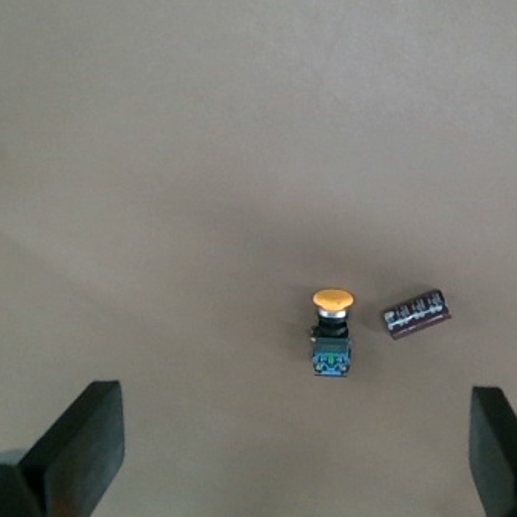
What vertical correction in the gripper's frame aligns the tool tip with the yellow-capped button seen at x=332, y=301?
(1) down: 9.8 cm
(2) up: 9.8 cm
(1) down: 9.8 cm
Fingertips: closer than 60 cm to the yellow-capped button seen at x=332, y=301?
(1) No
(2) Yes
(2) Yes
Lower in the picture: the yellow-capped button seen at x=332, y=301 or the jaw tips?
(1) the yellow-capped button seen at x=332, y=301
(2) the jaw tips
(2) the jaw tips
